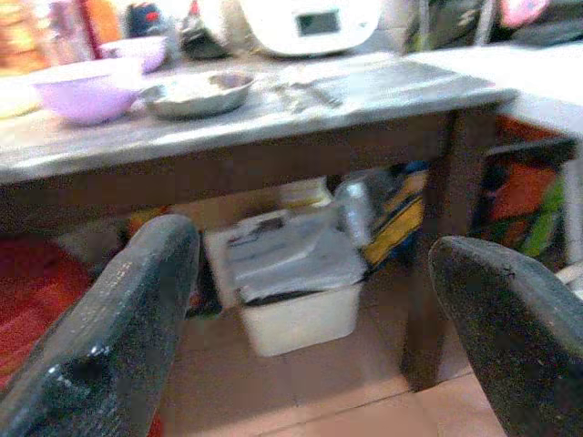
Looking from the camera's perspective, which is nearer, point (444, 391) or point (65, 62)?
point (65, 62)

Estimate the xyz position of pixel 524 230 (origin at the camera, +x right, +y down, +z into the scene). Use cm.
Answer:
(65.9, 3.5, 105.6)

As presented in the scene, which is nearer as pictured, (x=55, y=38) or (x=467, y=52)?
(x=55, y=38)

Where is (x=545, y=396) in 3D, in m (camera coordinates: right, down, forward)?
(0.043, 0.030, 0.063)

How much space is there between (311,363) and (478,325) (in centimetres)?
97.0

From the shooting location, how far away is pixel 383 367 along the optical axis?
0.954 metres

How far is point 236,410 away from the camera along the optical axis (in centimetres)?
89.1

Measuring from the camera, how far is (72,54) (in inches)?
24.36

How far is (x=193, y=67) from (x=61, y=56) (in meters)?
0.278

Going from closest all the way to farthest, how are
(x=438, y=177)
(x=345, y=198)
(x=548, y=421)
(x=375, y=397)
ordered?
(x=548, y=421) < (x=438, y=177) < (x=375, y=397) < (x=345, y=198)

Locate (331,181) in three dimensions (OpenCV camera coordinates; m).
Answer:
(0.115, -0.115, 1.153)

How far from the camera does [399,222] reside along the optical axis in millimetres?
987

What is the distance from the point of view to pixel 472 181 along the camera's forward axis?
57.1cm

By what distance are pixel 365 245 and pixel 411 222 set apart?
0.147 metres

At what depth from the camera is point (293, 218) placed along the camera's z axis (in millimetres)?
1049

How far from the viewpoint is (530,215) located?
1015 millimetres

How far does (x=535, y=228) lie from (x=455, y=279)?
1141mm

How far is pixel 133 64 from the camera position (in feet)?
1.729

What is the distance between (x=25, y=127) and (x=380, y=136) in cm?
48.5

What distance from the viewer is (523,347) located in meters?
0.068

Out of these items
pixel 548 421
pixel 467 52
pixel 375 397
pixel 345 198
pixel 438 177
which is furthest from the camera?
pixel 345 198

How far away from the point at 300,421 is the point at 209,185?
66.3 centimetres

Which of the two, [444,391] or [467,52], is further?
[444,391]
